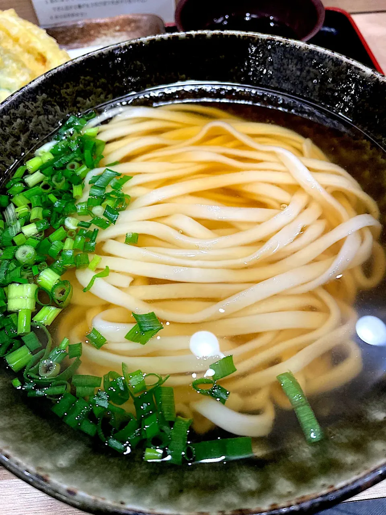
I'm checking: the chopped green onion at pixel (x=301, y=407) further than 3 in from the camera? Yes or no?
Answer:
Yes.
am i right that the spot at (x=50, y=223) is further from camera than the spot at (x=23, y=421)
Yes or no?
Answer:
Yes.
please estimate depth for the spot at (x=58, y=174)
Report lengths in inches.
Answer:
10.1
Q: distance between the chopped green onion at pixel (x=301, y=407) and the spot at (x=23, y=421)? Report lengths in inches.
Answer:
4.3
